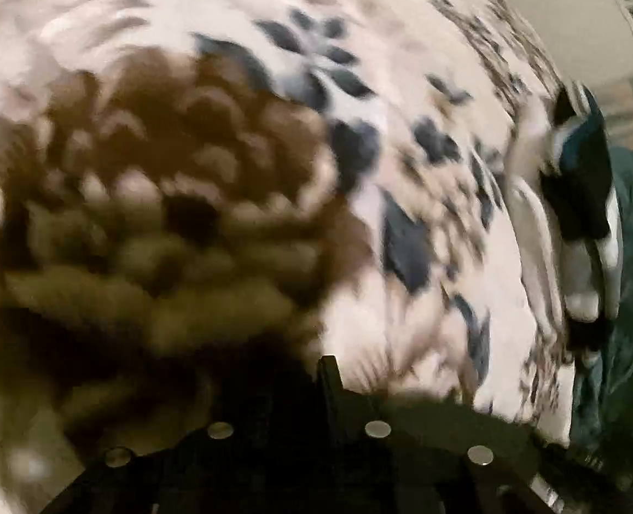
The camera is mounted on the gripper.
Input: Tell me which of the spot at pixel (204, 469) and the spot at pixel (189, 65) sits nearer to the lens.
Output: the spot at pixel (204, 469)
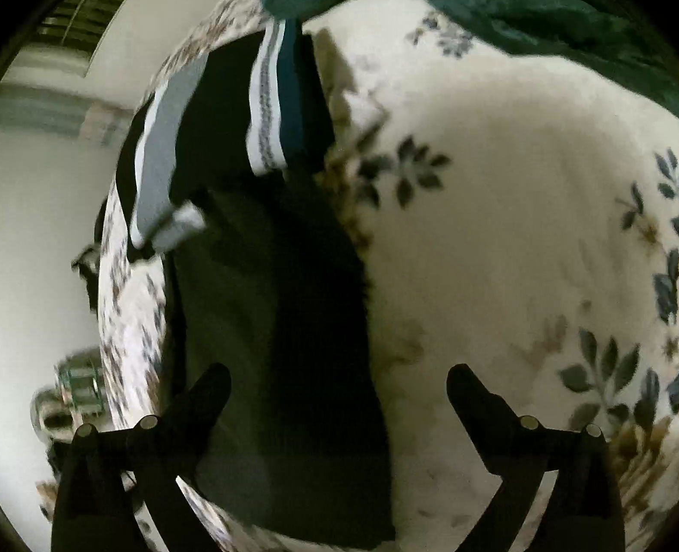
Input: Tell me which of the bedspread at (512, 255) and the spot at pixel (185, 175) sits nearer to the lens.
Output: the bedspread at (512, 255)
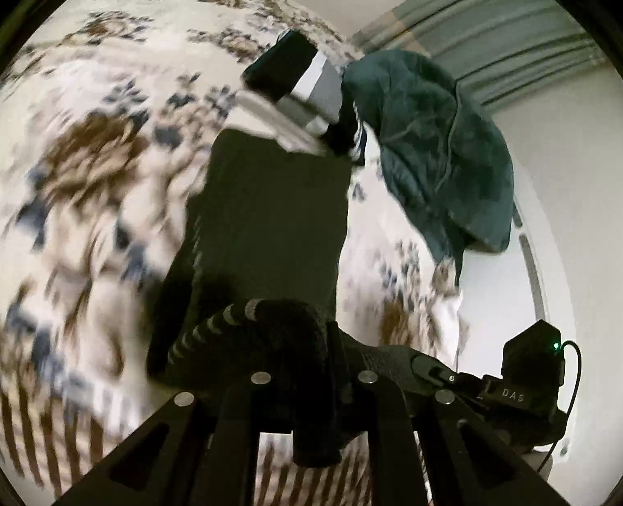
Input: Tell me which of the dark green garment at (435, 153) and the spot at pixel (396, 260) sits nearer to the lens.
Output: the spot at pixel (396, 260)
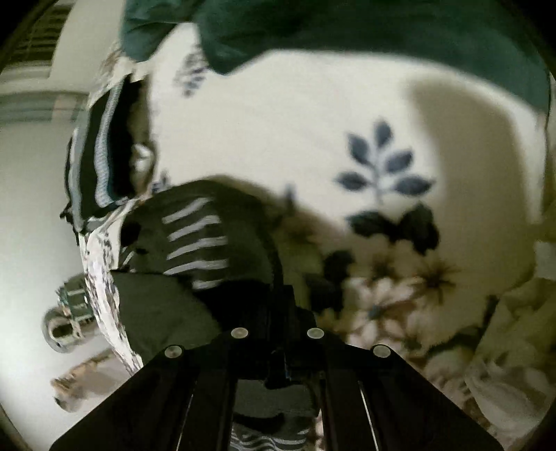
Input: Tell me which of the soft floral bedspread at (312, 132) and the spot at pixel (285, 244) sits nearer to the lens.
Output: the soft floral bedspread at (312, 132)
